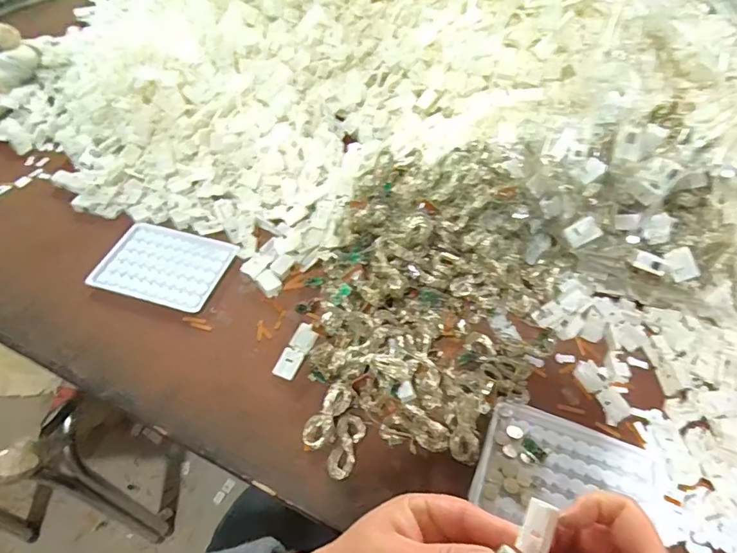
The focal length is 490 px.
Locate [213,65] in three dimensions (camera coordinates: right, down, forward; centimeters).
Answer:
(-20.5, -27.7, 64.0)

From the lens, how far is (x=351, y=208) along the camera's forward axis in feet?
1.659

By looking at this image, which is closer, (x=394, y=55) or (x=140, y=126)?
(x=140, y=126)

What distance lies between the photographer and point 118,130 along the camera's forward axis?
2.047 feet

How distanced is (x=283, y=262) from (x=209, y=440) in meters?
0.195

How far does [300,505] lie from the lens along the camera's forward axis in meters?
0.387

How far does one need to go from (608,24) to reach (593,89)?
0.074m

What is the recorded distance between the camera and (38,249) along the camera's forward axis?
559 millimetres

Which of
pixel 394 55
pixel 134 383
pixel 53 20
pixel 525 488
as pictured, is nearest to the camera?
pixel 525 488

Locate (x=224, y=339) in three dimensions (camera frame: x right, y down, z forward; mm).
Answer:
(-141, 62, 475)

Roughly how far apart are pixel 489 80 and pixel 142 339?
50.5 cm

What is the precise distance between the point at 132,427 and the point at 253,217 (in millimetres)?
905

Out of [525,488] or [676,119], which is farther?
[676,119]

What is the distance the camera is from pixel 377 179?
50.8 cm

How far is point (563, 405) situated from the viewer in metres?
0.430

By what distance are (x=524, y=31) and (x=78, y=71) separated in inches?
24.72

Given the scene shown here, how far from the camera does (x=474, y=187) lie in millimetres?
460

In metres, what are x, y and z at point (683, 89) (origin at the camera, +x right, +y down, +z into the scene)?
(0.353, -0.210, 0.543)

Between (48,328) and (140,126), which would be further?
(140,126)

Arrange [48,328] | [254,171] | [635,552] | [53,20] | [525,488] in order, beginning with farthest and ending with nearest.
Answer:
[53,20] > [254,171] > [48,328] > [525,488] > [635,552]

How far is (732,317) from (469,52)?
1.381ft

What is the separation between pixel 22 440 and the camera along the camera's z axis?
2.222 ft

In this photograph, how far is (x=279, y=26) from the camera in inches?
26.97
